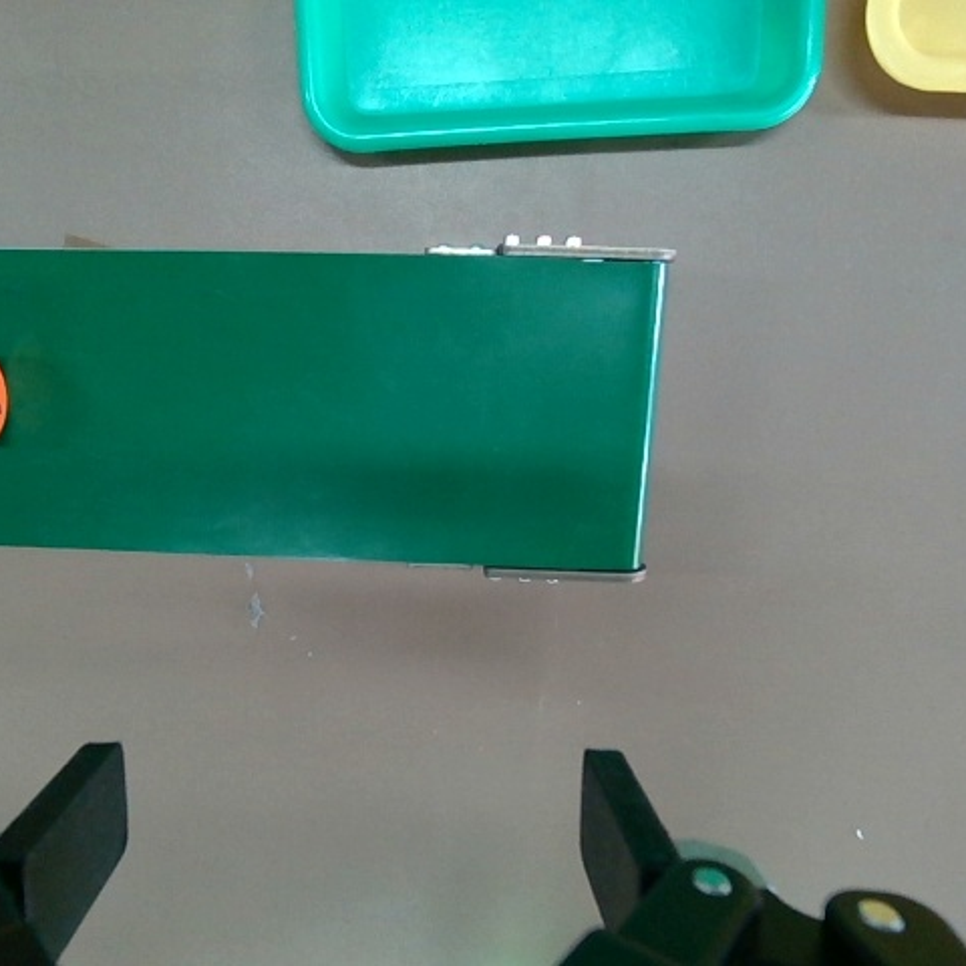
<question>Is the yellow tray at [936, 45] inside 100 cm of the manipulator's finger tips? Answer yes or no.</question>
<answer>yes</answer>
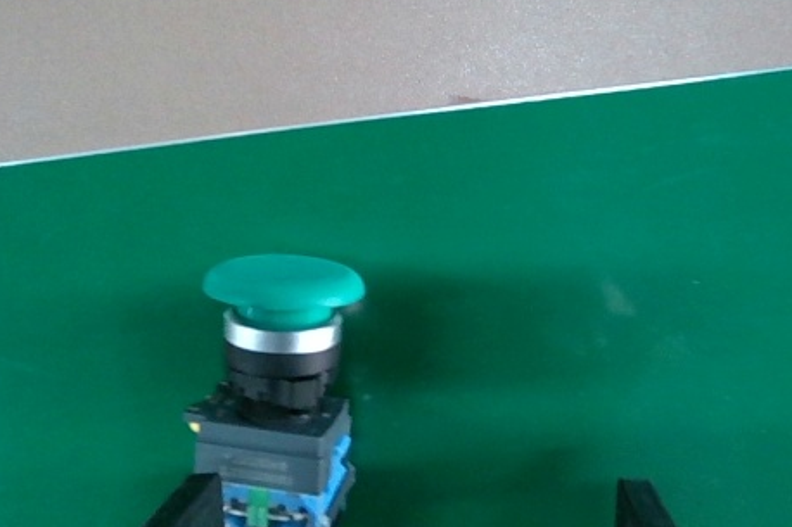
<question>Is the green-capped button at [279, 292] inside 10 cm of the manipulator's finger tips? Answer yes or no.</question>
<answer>yes</answer>
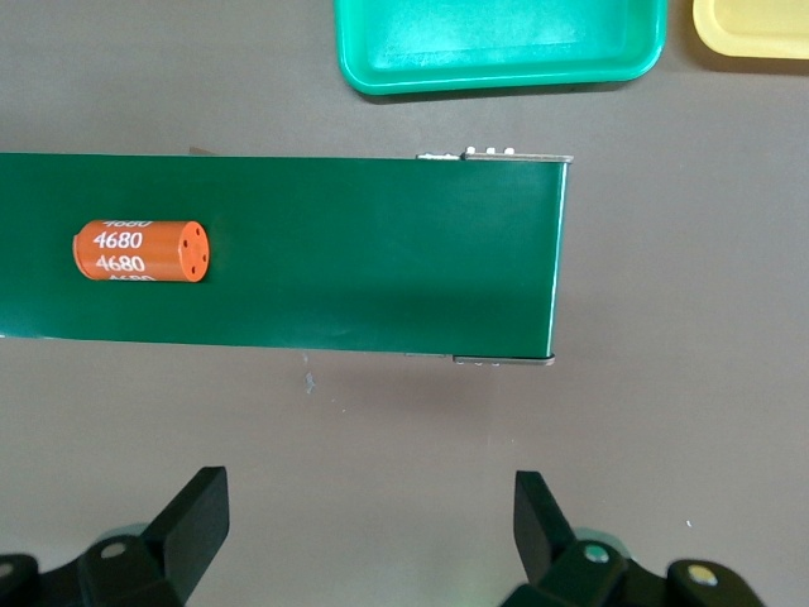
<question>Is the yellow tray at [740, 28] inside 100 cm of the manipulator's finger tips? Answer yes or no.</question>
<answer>yes</answer>
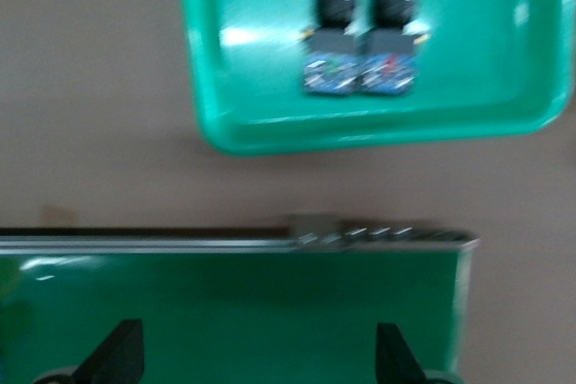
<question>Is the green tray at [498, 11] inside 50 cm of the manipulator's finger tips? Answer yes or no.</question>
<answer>yes</answer>
